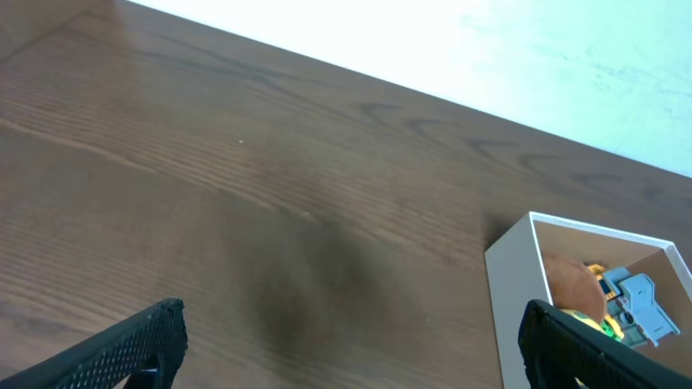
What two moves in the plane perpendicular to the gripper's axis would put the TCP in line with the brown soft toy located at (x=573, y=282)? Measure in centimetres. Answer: 23.5 right, then 16.9 down
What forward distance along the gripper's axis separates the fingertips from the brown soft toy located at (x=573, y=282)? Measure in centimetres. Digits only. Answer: 21.5
